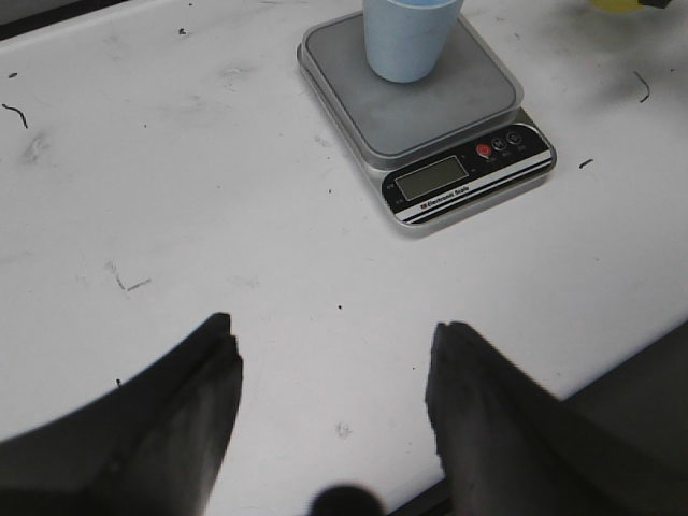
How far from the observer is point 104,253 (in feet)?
1.261

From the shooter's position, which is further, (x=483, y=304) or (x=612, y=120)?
(x=612, y=120)

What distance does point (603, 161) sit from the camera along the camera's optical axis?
439mm

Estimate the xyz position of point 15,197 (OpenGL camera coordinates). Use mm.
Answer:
(-249, 28, -402)

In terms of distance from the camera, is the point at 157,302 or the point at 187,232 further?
the point at 187,232

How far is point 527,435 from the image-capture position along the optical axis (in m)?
0.078

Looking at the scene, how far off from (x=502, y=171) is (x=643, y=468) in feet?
1.170

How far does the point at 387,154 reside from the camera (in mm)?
391

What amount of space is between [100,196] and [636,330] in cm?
40.5

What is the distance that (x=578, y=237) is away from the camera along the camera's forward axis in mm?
406

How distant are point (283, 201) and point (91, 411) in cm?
33.6

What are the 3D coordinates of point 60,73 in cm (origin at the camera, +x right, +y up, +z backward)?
(-24.5, 13.9, -45.9)

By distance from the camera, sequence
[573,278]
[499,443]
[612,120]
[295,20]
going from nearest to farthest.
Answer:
[499,443], [573,278], [612,120], [295,20]

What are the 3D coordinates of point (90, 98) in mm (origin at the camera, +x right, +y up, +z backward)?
(-214, 114, -448)

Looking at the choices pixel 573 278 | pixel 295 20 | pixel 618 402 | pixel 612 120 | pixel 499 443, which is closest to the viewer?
pixel 499 443

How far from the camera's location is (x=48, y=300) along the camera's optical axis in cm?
36.7

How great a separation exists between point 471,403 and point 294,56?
1.422ft

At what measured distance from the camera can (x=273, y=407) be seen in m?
0.339

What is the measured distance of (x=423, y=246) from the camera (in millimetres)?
397

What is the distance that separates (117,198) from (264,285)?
0.136m

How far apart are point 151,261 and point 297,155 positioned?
14.0cm

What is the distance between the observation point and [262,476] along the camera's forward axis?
0.321 metres

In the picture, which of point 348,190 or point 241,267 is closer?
point 241,267
